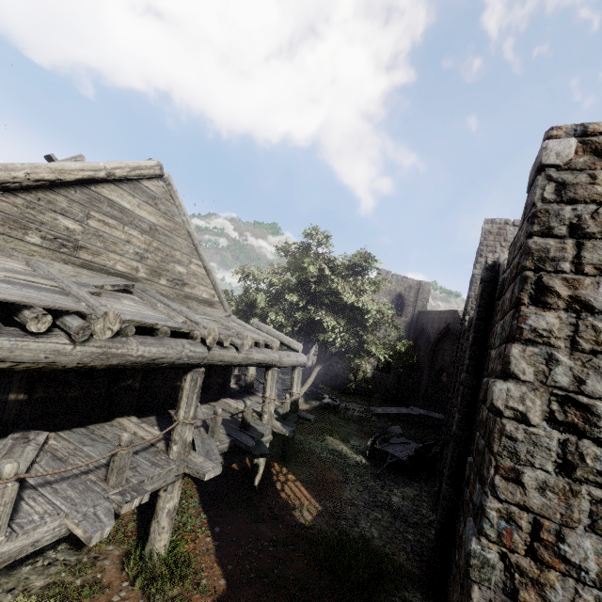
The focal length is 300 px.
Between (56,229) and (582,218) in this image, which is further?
(56,229)

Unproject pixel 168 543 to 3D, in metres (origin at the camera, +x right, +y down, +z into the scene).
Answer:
(-2.58, 4.73, 5.88)

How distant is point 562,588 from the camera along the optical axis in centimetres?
222

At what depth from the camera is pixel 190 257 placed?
890cm

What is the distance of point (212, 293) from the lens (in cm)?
1005

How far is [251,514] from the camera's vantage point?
8.09 m

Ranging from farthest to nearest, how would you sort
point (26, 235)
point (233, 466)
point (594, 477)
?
point (233, 466)
point (26, 235)
point (594, 477)

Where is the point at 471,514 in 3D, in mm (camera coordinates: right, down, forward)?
(1683, 2100, 2967)

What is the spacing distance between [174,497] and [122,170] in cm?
686

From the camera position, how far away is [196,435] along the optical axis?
7039 millimetres

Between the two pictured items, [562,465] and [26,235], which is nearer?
[562,465]

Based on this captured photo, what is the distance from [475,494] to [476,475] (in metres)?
0.21

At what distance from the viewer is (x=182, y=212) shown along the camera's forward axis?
827 centimetres

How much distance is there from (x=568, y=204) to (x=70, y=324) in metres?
5.71

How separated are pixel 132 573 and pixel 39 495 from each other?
2754mm

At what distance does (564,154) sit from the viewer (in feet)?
9.21

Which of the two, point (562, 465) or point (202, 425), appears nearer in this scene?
point (562, 465)

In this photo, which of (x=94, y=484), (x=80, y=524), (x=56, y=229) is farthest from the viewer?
(x=56, y=229)

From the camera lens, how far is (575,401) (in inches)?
95.0

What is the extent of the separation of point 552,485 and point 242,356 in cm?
662

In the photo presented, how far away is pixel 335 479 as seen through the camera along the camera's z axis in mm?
11242

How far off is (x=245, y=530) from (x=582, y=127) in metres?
9.54

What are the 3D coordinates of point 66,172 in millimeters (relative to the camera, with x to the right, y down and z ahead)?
(-4383, -2398, 5621)
